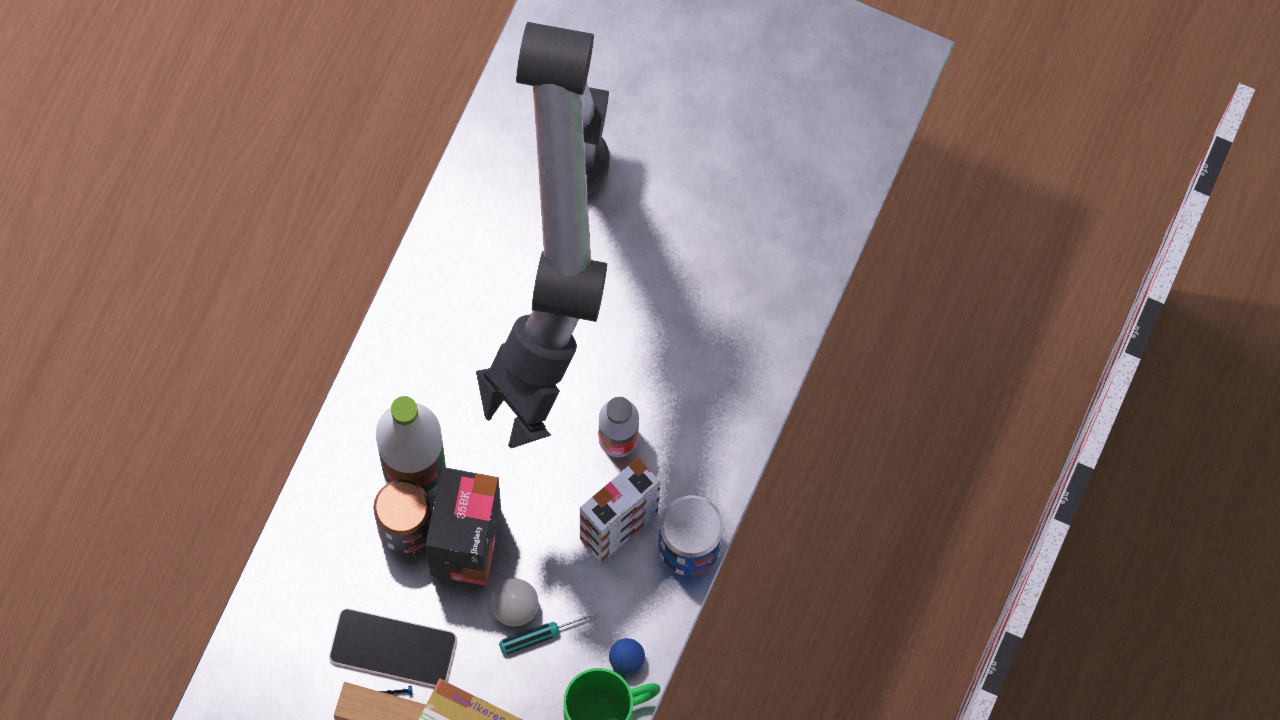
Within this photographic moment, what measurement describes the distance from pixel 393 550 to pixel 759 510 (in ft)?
2.72

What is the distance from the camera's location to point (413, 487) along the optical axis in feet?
14.97

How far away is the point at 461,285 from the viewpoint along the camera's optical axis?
4754 millimetres

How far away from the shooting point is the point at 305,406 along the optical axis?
17.610 ft

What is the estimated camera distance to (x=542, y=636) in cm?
462.5

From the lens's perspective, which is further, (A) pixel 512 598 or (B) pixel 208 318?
(B) pixel 208 318

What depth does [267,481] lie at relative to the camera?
533.9 centimetres

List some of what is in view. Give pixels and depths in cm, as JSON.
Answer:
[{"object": "ball", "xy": [627, 656], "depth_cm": 459.4}, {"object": "can", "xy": [402, 517], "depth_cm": 455.2}]

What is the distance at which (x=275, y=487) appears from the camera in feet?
17.51

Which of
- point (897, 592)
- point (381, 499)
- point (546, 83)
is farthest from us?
point (897, 592)

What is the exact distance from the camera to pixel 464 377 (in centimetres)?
472.4

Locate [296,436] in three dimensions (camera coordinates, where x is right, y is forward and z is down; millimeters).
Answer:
(-469, 5356, 104)

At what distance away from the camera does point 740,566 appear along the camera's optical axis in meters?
5.32

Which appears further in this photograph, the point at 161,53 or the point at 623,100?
the point at 161,53

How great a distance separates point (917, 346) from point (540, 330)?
128.0 cm

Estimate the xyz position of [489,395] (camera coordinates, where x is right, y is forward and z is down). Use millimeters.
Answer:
(-166, 4319, 39)

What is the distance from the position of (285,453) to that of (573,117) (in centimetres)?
135.0

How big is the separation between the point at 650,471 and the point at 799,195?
461 mm
